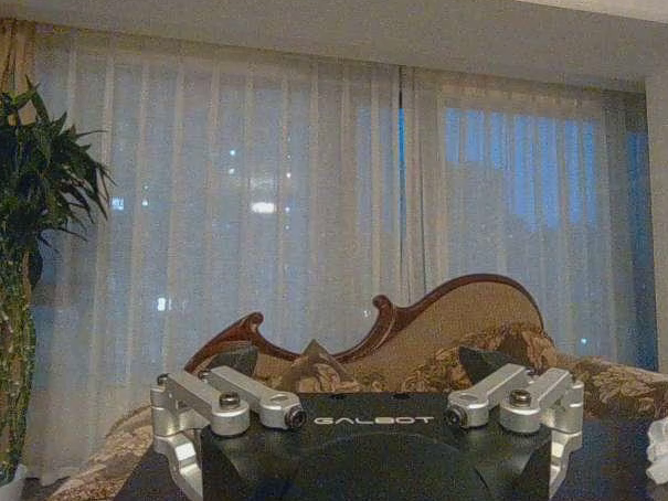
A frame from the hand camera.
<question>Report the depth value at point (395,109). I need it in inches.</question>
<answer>107.9 in.</answer>
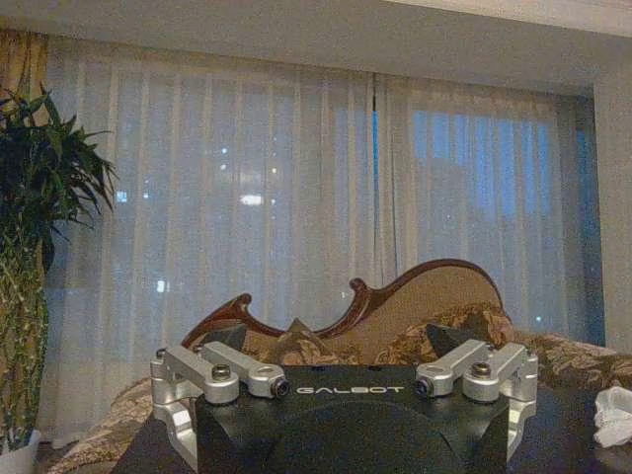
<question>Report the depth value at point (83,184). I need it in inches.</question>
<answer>74.1 in.</answer>
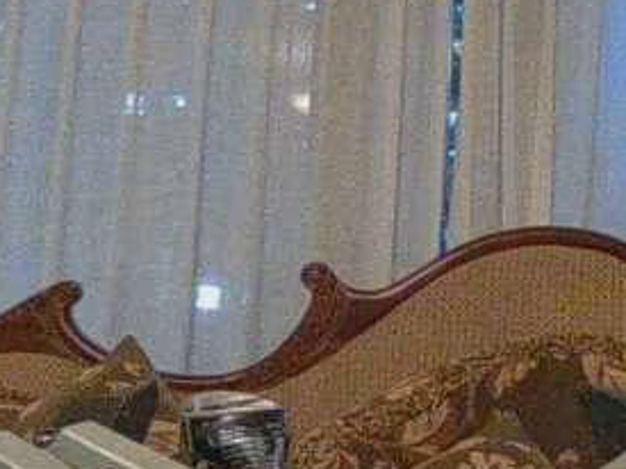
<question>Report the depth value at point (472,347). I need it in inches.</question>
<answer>71.6 in.</answer>
